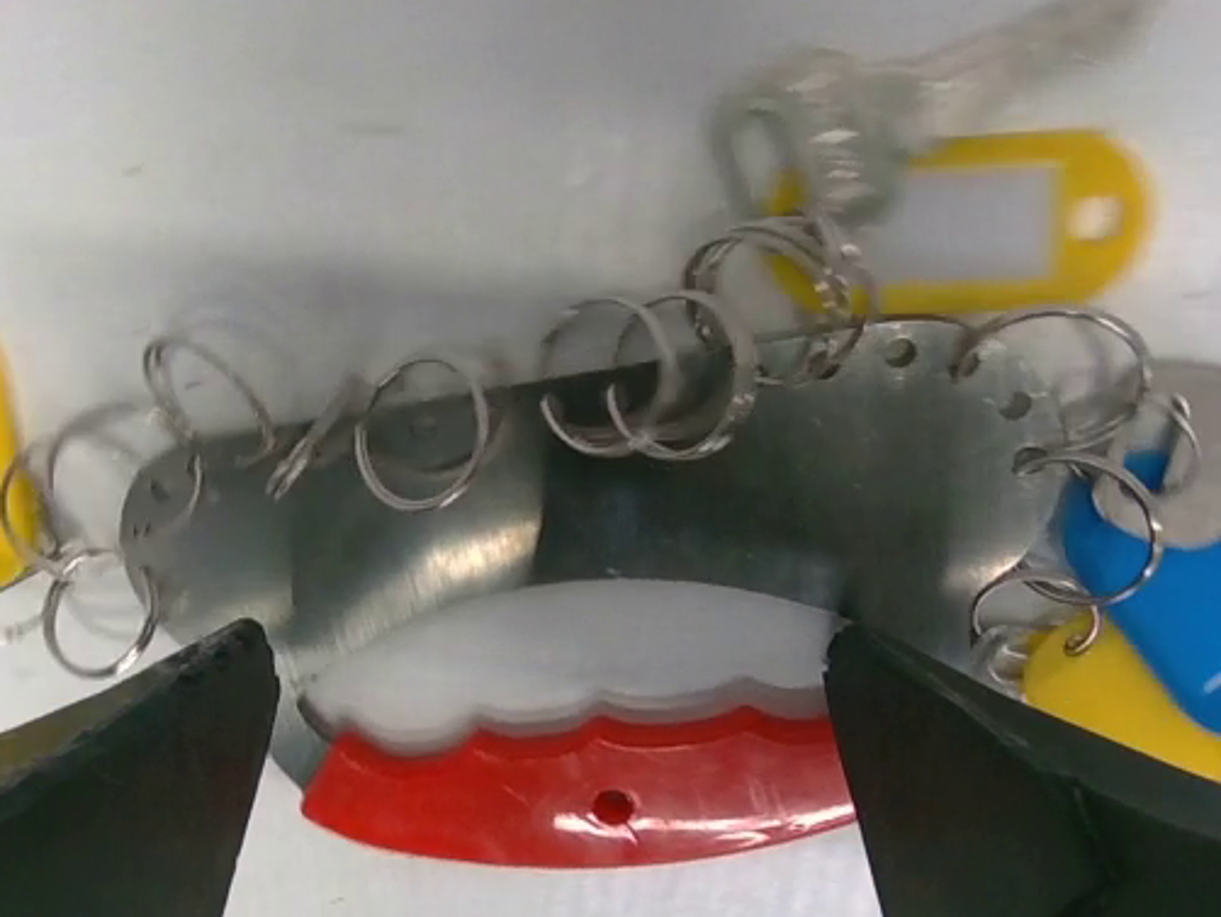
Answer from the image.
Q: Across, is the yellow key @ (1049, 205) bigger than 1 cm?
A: Yes
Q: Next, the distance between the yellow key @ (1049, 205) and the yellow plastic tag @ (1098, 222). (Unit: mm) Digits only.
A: 7
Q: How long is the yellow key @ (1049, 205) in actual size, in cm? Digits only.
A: 3.7
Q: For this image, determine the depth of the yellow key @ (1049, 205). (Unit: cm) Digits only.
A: 12.3
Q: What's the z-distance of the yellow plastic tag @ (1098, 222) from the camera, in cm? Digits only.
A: 12.3
